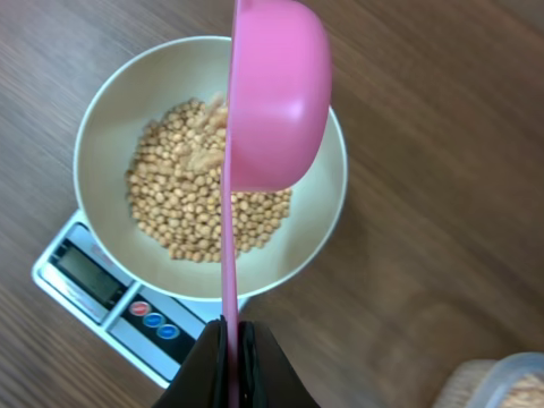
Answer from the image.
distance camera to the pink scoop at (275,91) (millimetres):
110
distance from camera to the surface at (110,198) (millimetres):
243
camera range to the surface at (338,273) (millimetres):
328
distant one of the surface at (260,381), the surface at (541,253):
surface at (541,253)
